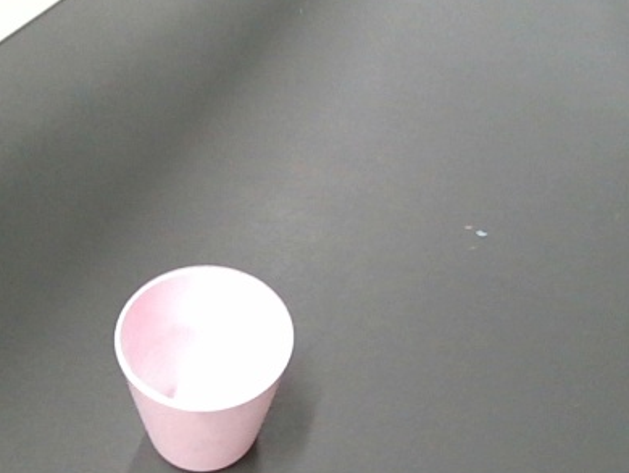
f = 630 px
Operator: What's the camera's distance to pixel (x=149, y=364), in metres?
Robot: 0.30
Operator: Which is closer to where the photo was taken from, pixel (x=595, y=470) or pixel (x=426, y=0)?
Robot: pixel (x=595, y=470)
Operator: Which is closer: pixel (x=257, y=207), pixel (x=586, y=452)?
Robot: pixel (x=586, y=452)
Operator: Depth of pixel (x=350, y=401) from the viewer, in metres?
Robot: 0.35
